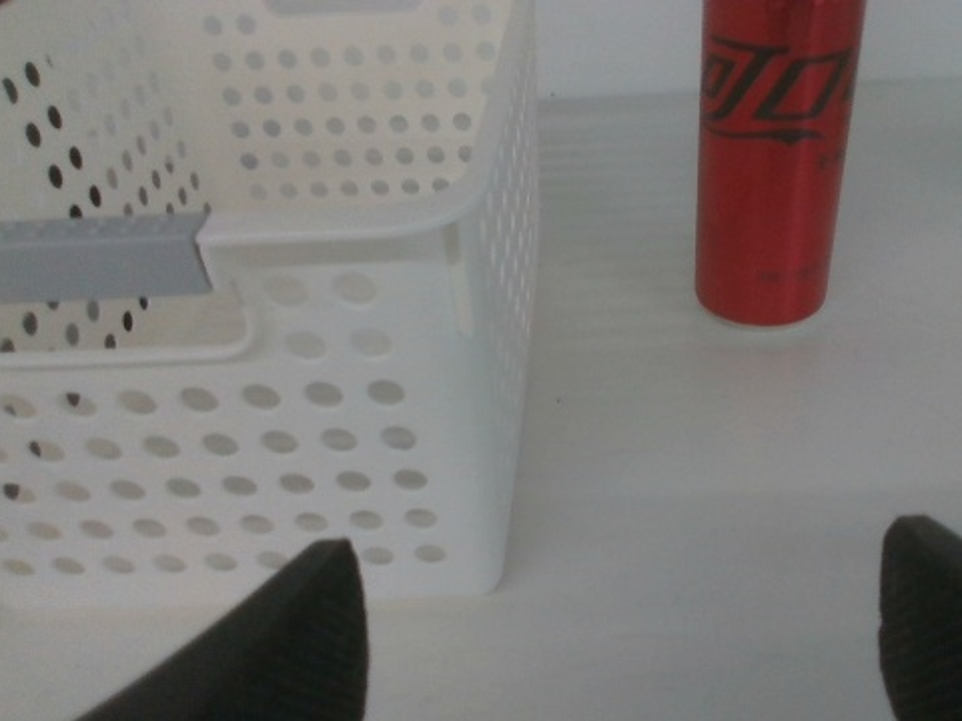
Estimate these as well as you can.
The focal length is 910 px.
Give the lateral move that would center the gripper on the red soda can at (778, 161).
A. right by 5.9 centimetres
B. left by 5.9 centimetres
A. right by 5.9 centimetres
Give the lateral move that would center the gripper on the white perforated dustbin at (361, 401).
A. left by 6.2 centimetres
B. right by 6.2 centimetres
A. left by 6.2 centimetres
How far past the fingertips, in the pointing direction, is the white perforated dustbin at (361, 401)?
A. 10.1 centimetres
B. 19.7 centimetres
A. 10.1 centimetres
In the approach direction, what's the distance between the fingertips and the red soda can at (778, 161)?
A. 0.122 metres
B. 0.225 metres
B. 0.225 metres
